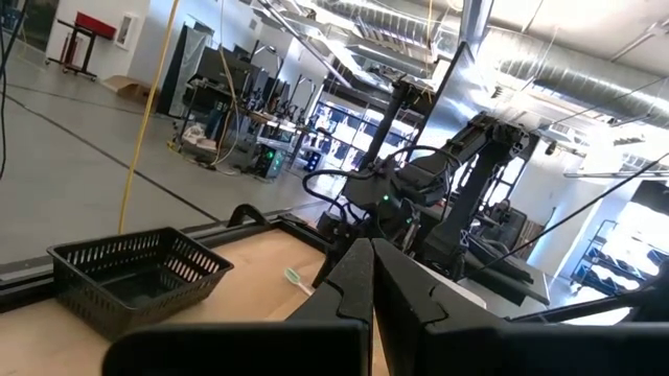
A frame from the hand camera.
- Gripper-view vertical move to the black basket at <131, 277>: down
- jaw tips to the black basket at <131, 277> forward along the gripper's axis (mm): 241
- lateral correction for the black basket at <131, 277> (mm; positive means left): 254
